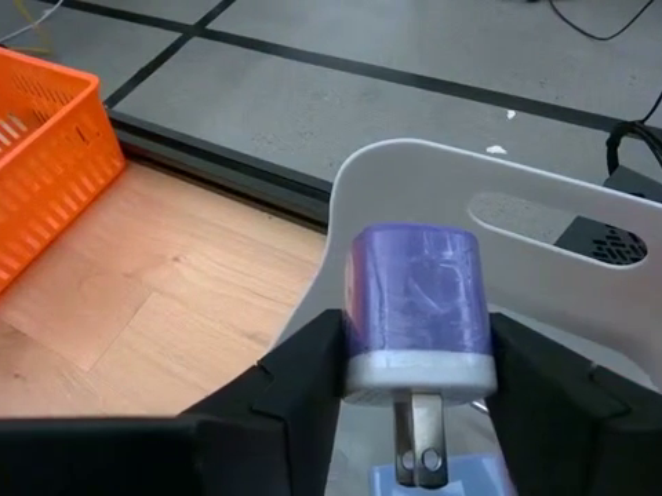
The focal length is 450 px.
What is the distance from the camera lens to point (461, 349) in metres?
0.083

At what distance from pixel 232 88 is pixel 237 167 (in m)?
1.536

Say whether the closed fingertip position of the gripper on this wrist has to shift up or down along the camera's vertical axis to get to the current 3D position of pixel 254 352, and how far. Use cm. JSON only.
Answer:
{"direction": "down", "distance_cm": 2.7}

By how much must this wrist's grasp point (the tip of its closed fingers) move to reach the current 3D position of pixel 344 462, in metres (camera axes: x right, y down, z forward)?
(-0.014, 0.061, 0.057)

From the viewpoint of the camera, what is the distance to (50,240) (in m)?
0.251

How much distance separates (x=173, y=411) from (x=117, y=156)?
0.155m

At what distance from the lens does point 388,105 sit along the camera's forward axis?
1.446m

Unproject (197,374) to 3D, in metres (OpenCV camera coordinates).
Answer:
(-0.058, 0.055, 0.198)

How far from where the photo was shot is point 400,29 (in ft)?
5.516

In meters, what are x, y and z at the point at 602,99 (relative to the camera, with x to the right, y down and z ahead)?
(0.830, -0.455, 1.293)

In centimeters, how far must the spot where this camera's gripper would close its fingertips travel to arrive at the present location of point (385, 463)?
8.2

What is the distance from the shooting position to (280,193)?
22.5 centimetres

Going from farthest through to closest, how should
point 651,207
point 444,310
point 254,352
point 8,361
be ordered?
1. point 8,361
2. point 254,352
3. point 651,207
4. point 444,310

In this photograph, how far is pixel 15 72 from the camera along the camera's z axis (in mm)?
272

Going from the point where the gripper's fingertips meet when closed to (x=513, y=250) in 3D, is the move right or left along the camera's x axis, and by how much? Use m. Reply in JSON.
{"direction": "right", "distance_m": 0.048}

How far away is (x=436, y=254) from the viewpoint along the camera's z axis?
91mm

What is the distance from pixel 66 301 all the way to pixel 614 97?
1.538 meters

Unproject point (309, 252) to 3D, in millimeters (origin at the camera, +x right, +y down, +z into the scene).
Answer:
(-10, 2, 223)

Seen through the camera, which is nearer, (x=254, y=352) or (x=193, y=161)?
(x=254, y=352)

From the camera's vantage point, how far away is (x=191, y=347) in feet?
0.673

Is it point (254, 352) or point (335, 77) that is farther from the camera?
point (335, 77)

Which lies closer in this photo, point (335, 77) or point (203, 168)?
point (203, 168)

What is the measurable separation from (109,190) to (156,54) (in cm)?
188.3

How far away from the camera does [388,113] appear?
1424 mm

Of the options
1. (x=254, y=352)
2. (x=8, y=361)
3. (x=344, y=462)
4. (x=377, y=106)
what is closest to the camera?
(x=344, y=462)

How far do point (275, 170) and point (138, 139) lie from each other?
0.298ft

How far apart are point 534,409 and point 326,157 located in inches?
52.19
